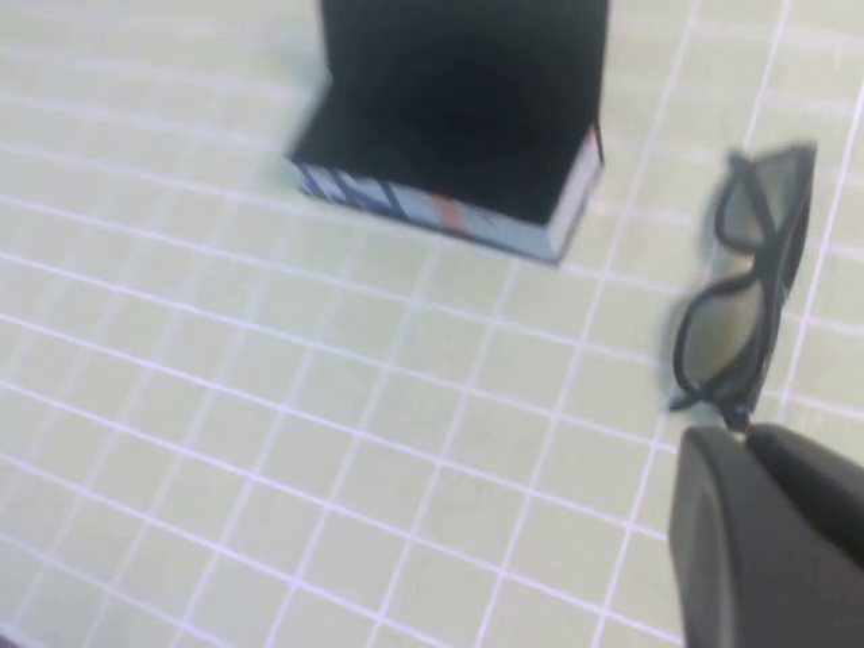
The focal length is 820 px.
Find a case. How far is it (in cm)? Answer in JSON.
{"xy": [459, 110], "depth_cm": 44.1}
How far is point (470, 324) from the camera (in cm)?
44.9
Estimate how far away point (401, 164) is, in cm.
45.5
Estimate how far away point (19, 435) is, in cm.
50.2
